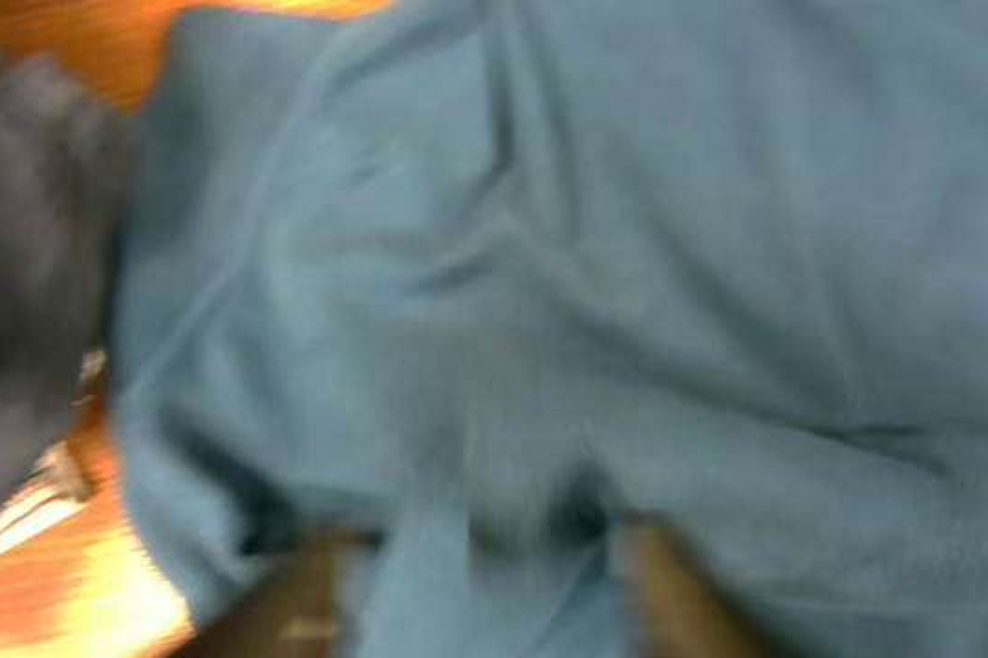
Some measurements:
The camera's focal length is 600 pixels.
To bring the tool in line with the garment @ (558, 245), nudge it right.
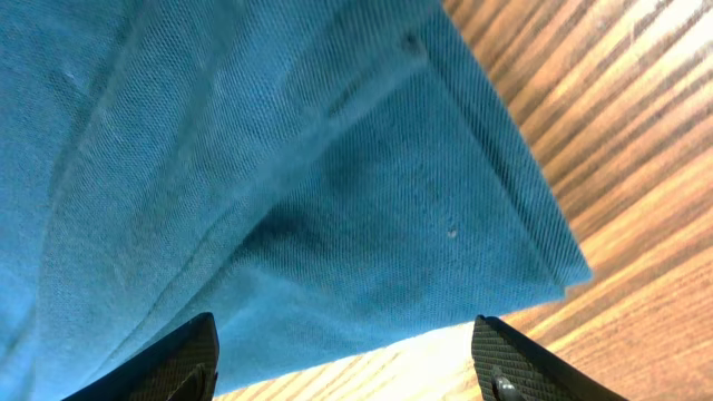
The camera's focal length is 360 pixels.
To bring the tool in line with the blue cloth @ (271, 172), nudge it left.
